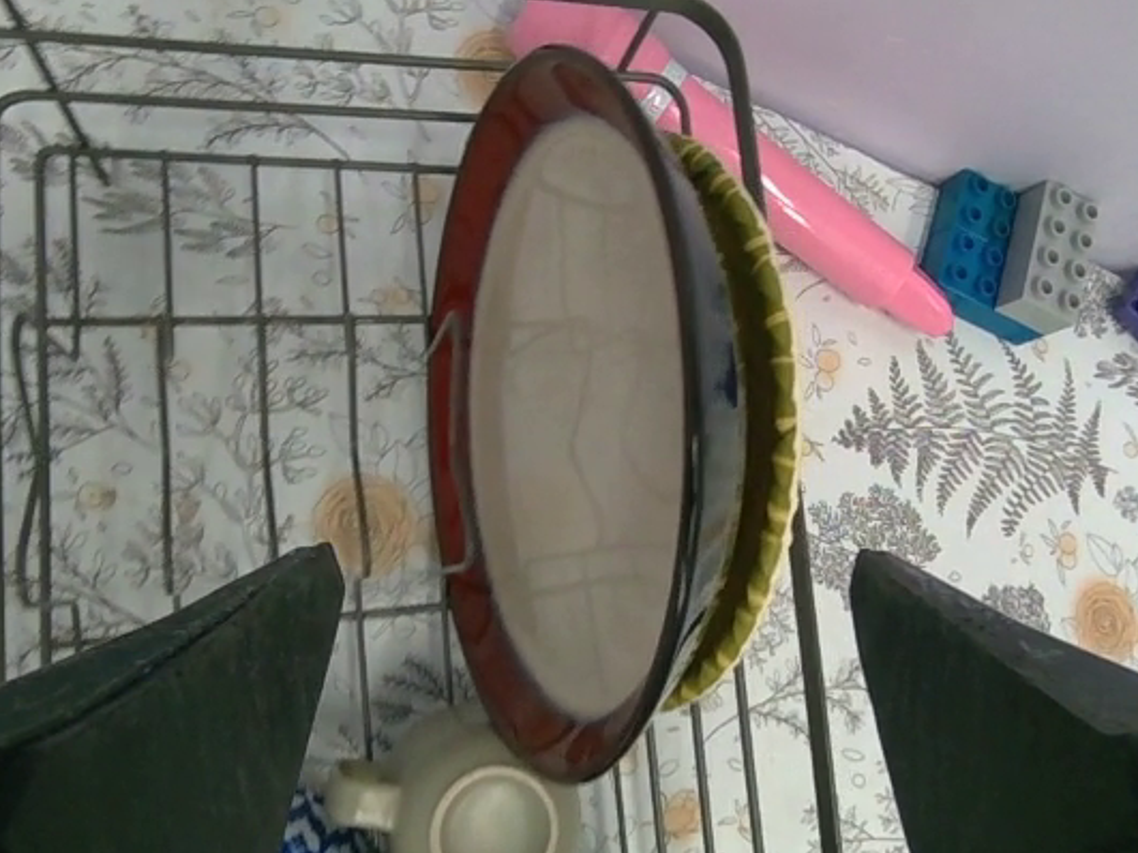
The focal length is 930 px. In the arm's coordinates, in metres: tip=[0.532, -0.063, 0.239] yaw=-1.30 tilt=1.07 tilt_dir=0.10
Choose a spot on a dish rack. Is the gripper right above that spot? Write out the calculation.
Dish rack: at (82, 354)
Where the gripper would land: (415, 592)
Gap right in the picture ~ -0.124 m
Gap up in the picture ~ 0.083 m
Picture right, in the arm's axes = (cos(yaw), sin(yaw)) = (cos(-1.30), sin(-1.30)) = (0.267, -0.964)
Picture up, in the arm's axes = (-sin(yaw), cos(yaw)) = (0.964, 0.267)
Move = gap right * picture right + gap up * picture up = -0.124 * (0.267, -0.964) + 0.083 * (0.964, 0.267) = (0.047, 0.142) m
New position = tip + move = (0.532, -0.063) + (0.047, 0.142) = (0.579, 0.079) m
Length of the move = sqrt(0.047**2 + 0.142**2) = 0.150 m
Lined up (within 0.02 m)? 0.150 >= 0.02, so no
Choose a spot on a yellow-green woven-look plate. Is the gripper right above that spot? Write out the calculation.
Yellow-green woven-look plate: at (738, 228)
Where the gripper would land: (415, 592)
Gap right in the picture ~ 0.053 m
Gap up in the picture ~ 0.085 m
Picture right, in the arm's axes = (cos(yaw), sin(yaw)) = (cos(-1.30), sin(-1.30)) = (0.267, -0.964)
Picture up, in the arm's axes = (-sin(yaw), cos(yaw)) = (0.964, 0.267)
Move = gap right * picture right + gap up * picture up = 0.053 * (0.267, -0.964) + 0.085 * (0.964, 0.267) = (0.096, -0.028) m
New position = tip + move = (0.532, -0.063) + (0.096, -0.028) = (0.628, -0.091) m
Length of the move = sqrt(0.096**2 + (-0.028)**2) = 0.100 m
Lined up (within 0.02 m)? 0.100 >= 0.02, so no
